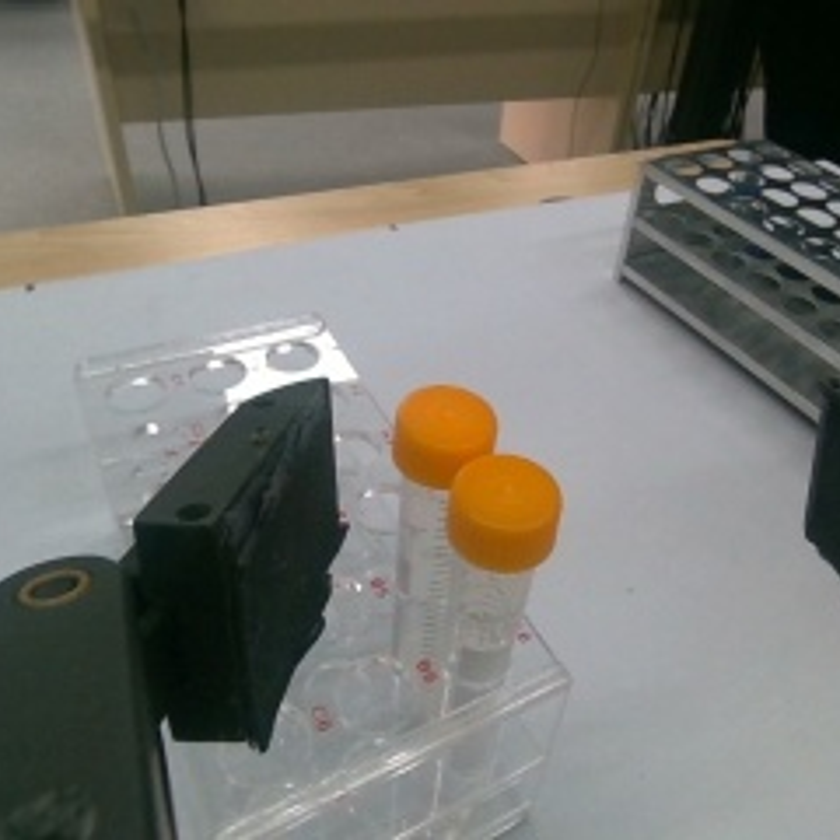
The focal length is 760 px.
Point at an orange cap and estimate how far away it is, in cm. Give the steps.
Position in the image: (505, 488)
Edges: (505, 456), (505, 572)
Span in pixels = 572 - 456 = 116 px
Physical span ≈ 2.2 cm
Distance = focal length · physical span / span in pixels = 760 · 2.2 / 116 = 14.4 cm
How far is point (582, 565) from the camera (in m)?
0.283
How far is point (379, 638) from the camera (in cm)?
17.2
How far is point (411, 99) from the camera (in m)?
1.593
